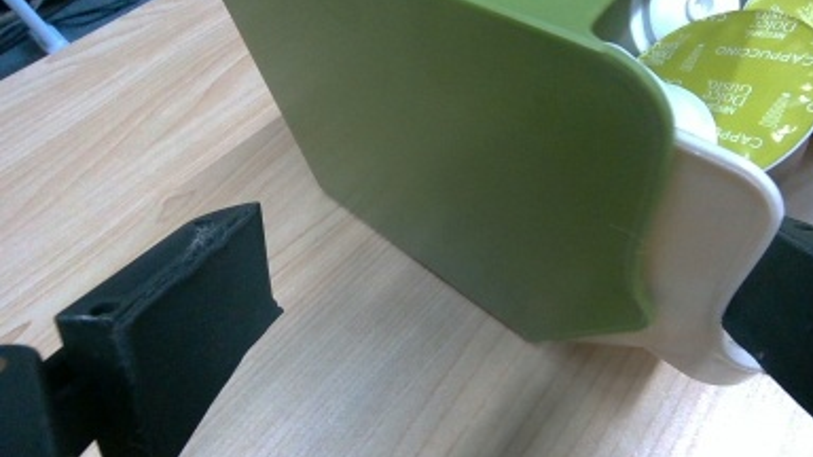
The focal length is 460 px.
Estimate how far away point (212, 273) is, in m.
0.071
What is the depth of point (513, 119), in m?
0.086
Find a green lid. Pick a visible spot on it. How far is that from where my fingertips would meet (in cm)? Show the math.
Where the fingertips would meet: pixel (488, 238), depth ≈ 11.4 cm
Green lid: pixel (750, 58), depth ≈ 13.8 cm
Forward = object depth − fingertip depth = 13.8 − 11.4 = 2.4 cm
Right of the fingertips ≈ 8.2 cm
Down from the fingertips ≈ -5.3 cm
Total distance = √(forward² + right² + down²) = √(2.4² + 8.2² + (-5.3)²) = 10.1 cm
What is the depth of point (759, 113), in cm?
13.4
